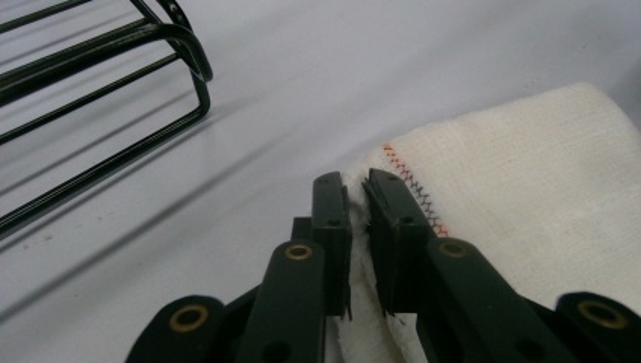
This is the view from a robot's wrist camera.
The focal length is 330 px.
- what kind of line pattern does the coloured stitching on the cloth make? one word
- zigzag
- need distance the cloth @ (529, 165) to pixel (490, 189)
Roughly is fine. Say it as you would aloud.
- Two centimetres.
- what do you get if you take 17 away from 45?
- 45 minus 17 is 28.
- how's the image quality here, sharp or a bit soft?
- a bit soft and grainy
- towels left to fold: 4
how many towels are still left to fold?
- there are 4 towels left to fold.
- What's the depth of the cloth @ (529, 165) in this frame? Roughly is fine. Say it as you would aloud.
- Ten centimetres.
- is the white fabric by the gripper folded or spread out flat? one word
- folded
